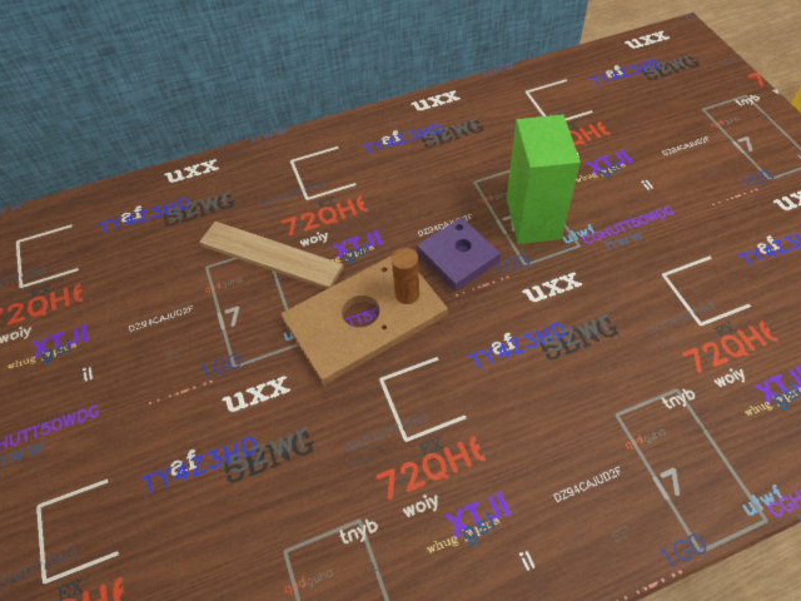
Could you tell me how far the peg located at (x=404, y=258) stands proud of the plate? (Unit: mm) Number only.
58
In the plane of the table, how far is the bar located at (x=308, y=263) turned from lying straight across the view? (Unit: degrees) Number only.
24
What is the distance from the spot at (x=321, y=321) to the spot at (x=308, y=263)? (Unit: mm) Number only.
74
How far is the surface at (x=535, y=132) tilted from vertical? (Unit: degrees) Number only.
90
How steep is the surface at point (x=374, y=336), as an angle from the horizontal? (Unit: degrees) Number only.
1
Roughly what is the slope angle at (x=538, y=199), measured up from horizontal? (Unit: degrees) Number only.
90
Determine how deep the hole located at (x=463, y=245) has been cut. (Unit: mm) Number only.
12
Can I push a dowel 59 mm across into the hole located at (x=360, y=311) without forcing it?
nope
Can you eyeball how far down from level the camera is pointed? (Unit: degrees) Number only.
57
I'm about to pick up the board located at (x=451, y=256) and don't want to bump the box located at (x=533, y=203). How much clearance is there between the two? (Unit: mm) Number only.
30
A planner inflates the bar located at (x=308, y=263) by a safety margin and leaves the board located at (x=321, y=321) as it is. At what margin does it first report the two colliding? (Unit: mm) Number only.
4
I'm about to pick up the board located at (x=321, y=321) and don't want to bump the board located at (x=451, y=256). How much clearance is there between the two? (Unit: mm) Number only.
15
